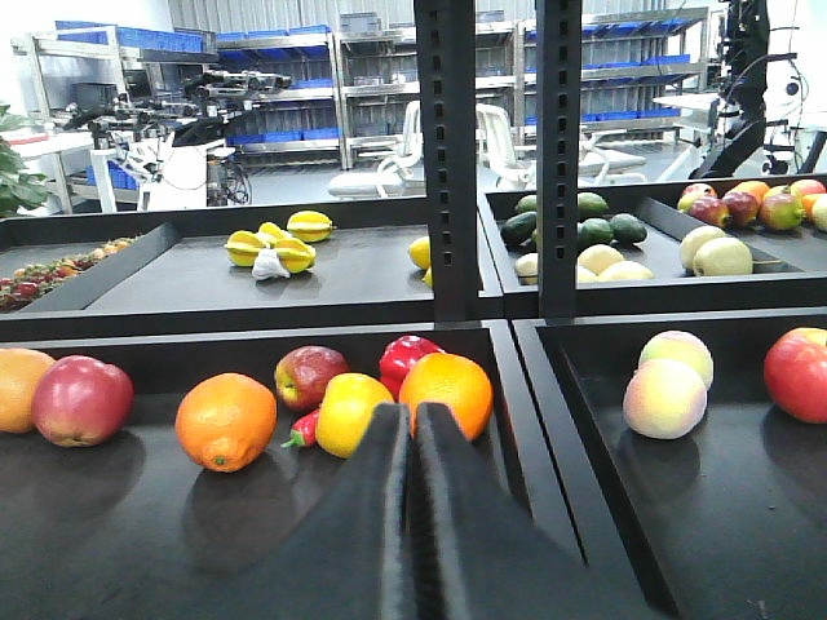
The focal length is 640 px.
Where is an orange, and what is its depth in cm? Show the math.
Location: (225, 420)
Edge pixels: (193, 387), (260, 454)
Size in pixels = √((260 − 193)² + (454 − 387)²) = 95 px
True size ≈ 9.0 cm
Distance from the camera = focal length × true size / size in pixels = 640 × 9.0 / 95 = 60.6 cm
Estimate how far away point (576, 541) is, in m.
0.412
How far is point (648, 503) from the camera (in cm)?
53.7
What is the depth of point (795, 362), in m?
0.622
